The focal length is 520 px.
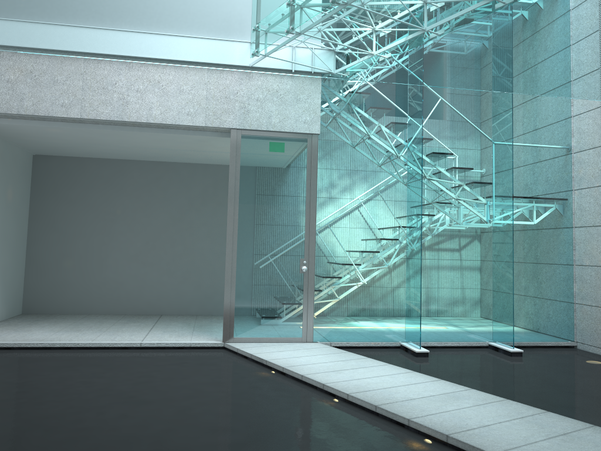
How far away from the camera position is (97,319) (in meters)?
6.19

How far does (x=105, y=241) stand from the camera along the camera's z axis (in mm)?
6682

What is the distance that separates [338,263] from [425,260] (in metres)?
0.90

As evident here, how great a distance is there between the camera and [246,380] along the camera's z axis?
3745mm

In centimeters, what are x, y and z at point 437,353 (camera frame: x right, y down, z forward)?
(131, 139, 496)

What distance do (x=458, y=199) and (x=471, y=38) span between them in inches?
135

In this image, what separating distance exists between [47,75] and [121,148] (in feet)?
4.58

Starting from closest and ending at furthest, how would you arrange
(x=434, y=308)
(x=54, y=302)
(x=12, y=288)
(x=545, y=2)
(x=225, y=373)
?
1. (x=545, y=2)
2. (x=225, y=373)
3. (x=434, y=308)
4. (x=12, y=288)
5. (x=54, y=302)

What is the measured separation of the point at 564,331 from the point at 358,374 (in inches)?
115

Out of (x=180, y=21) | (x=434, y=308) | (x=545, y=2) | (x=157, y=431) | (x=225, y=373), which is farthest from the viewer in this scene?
(x=434, y=308)

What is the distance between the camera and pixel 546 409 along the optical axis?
10.7 ft

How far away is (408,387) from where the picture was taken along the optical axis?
11.3 ft

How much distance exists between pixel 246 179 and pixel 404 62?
311 cm

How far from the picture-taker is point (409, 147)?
530 cm

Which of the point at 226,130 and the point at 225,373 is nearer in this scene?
the point at 225,373

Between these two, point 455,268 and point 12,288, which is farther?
point 12,288

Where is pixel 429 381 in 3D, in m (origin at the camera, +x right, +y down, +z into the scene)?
(0.90, 1.21, 3.64)

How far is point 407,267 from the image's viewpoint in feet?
17.1

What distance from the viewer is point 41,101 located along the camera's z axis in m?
4.77

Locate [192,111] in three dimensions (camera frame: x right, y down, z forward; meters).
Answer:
(-1.03, -0.92, 4.99)

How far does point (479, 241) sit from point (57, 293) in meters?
5.10

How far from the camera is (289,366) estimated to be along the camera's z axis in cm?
397
